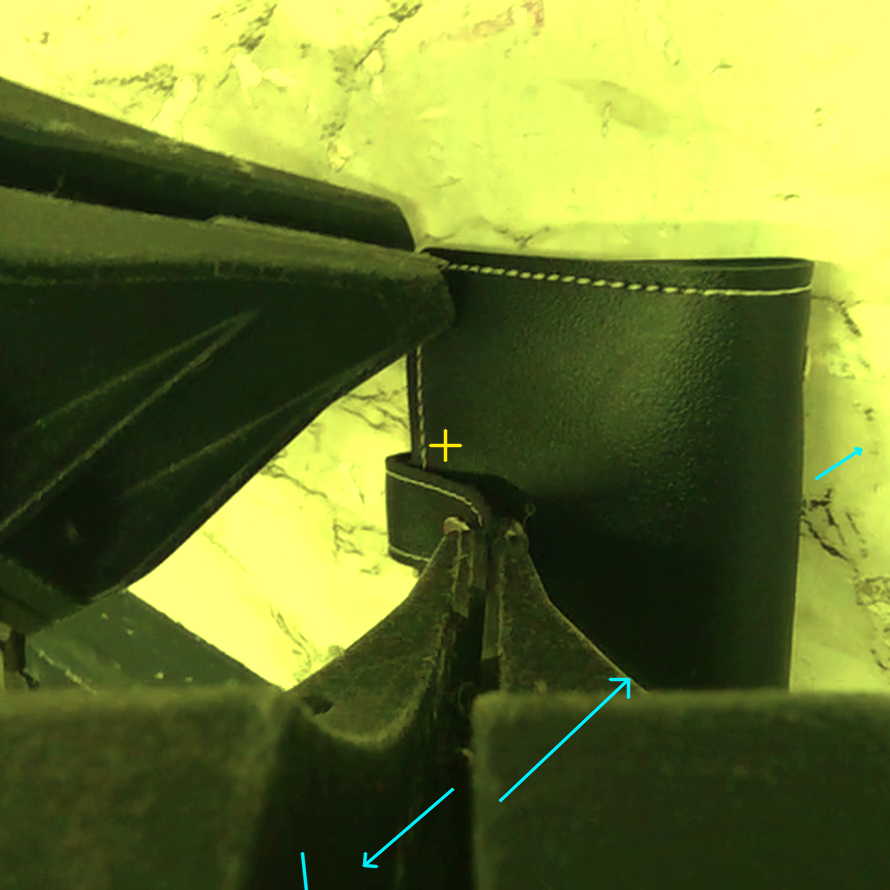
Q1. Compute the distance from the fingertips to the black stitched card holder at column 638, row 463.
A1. The black stitched card holder at column 638, row 463 is located 3.3cm from the end effector's fingertips.

